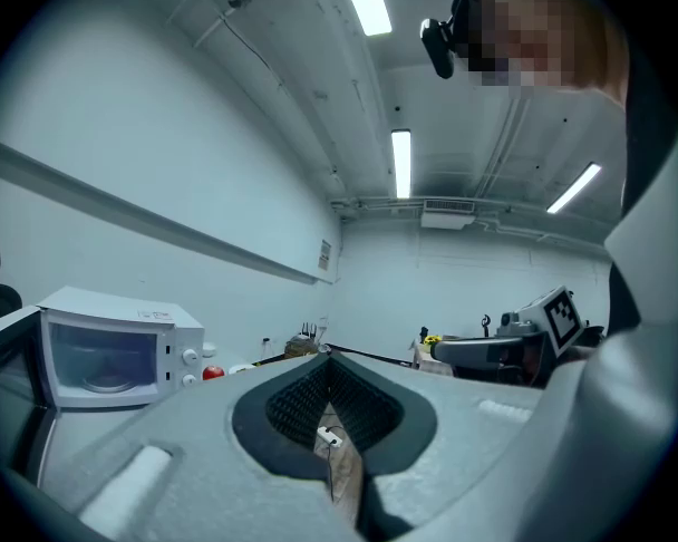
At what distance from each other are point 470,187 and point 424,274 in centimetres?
194.8

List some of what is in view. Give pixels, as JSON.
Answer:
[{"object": "microwave", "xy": [103, 358]}]

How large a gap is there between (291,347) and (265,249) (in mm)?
1685

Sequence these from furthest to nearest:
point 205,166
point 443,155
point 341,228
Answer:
point 341,228 > point 443,155 > point 205,166

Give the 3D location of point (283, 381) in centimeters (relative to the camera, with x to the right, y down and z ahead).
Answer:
(-2.6, 5.4, 7.0)

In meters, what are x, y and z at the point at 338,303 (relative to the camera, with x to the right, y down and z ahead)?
(-0.011, 0.748, 3.782)

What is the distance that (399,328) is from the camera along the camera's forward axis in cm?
322.4

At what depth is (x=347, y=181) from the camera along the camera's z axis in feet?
9.536

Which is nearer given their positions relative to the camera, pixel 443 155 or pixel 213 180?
pixel 213 180

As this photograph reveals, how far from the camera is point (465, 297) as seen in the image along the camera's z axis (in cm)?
292.3

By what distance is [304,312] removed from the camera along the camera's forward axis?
3.080 meters

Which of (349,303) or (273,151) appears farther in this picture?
(349,303)

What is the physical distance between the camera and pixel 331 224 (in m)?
3.535

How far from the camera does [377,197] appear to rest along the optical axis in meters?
2.951

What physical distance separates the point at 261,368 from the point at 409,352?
3.653 meters

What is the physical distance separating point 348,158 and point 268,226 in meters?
1.731

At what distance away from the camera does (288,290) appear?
2569 millimetres

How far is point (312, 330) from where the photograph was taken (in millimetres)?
3142
